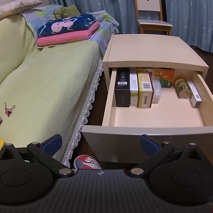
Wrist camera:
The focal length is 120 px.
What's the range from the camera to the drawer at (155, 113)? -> 0.370 meters.
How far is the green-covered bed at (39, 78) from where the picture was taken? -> 0.484 meters.
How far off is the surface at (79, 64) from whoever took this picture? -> 0.556 meters.
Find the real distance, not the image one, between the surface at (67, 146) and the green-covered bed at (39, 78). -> 0.324 meters.
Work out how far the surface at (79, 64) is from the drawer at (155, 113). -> 0.409 meters.
